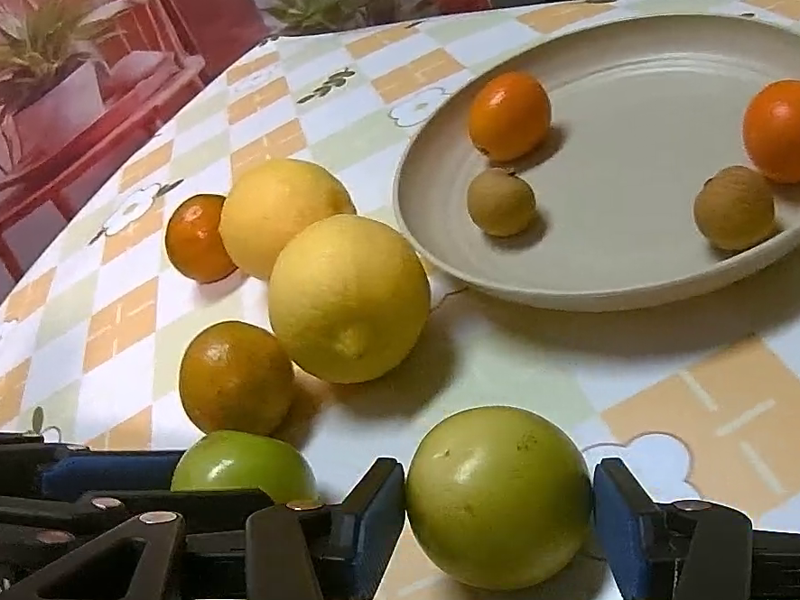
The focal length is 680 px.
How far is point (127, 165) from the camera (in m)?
0.516
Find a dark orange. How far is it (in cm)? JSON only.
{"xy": [793, 125], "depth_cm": 21.2}
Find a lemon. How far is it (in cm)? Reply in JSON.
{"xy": [347, 288], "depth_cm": 20.7}
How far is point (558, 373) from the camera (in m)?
0.217
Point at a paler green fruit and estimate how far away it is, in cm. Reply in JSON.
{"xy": [497, 487], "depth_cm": 13.1}
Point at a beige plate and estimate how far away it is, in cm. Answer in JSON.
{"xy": [647, 96], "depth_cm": 29.9}
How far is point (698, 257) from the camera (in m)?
0.225
